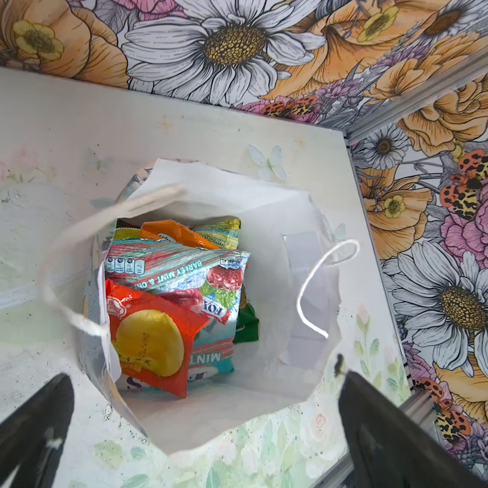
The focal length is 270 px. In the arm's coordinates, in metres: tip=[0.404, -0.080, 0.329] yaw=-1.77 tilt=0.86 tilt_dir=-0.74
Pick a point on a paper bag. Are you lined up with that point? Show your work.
Paper bag: at (295, 231)
Going straight down, the gripper lands at: (117, 344)
Offset right in the picture: about 0.152 m
Offset up in the picture: about 0.095 m
Picture right, in the arm's axes = (cos(yaw), sin(yaw)) = (cos(-1.77), sin(-1.77)) = (-0.198, -0.980)
Picture up, in the arm's axes = (-sin(yaw), cos(yaw)) = (0.980, -0.198)
Move = offset right * picture right + offset up * picture up = 0.152 * (-0.198, -0.980) + 0.095 * (0.980, -0.198) = (0.063, -0.168) m
New position = tip + move = (0.404, -0.080) + (0.063, -0.168) = (0.467, -0.248) m
Distance to move = sqrt(0.063^2 + (-0.168)^2) = 0.179 m
Lined up (within 0.02 m)? 0.179 >= 0.02, so no
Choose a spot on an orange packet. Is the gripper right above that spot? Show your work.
Orange packet: at (154, 329)
Going straight down, the gripper lands at: (117, 344)
Offset right in the picture: about 0.024 m
Offset up in the picture: about 0.011 m
Picture right, in the arm's axes = (cos(yaw), sin(yaw)) = (cos(-1.77), sin(-1.77)) = (-0.198, -0.980)
Picture up, in the arm's axes = (-sin(yaw), cos(yaw)) = (0.980, -0.198)
Move = offset right * picture right + offset up * picture up = 0.024 * (-0.198, -0.980) + 0.011 * (0.980, -0.198) = (0.006, -0.026) m
New position = tip + move = (0.404, -0.080) + (0.006, -0.026) = (0.410, -0.106) m
Distance to move = sqrt(0.006^2 + (-0.026)^2) = 0.027 m
Lined up (within 0.02 m)? 0.027 >= 0.02, so no
